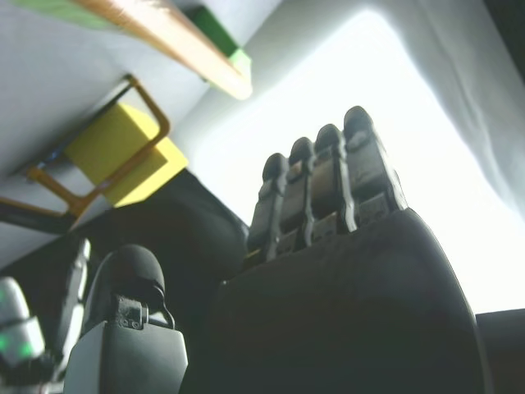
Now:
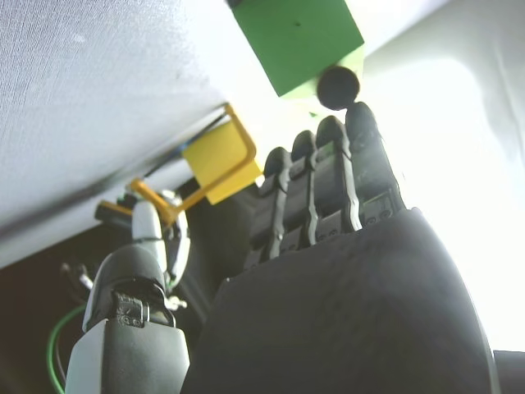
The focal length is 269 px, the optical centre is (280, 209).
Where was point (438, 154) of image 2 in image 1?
[376, 116]
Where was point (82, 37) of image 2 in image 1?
out of view
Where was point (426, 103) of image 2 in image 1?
[353, 61]
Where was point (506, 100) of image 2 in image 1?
[433, 42]
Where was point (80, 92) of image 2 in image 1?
out of view
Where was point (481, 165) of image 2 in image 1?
[421, 120]
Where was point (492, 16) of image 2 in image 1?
out of view
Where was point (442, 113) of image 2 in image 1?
[371, 69]
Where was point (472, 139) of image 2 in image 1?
[406, 93]
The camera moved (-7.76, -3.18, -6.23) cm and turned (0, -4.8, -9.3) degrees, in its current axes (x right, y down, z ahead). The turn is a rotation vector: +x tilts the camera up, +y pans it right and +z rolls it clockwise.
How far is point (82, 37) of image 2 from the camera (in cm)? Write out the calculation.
Same point in image 1: out of view, so can't triangulate
Estimated depth ≈ 12.5 cm
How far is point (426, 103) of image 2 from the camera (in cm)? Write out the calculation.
Same point in image 1: (353, 61)
Lens distortion: small
Without the rotation = (353, 61) rotated by (0, 4.8, 9.3) degrees = (402, 72)
Shift in y = 72 − 103 = -31 px
Pixels from centre = 72 − 209 = -137 px
Depth = (focal length × move down − pixels from centre × move ahead) / shift = (269 × (-3.18) − (-137) × (-6.23)) / (-31) = (-855.42 − 853.51) / (-31) = -1708.93 / (-31) = 55.1 cm
